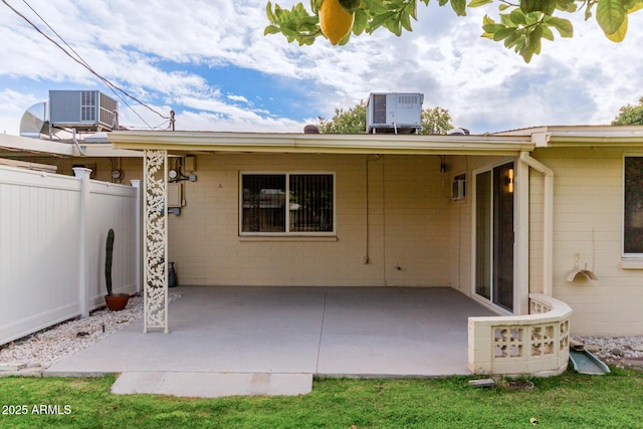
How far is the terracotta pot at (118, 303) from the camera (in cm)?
580.5
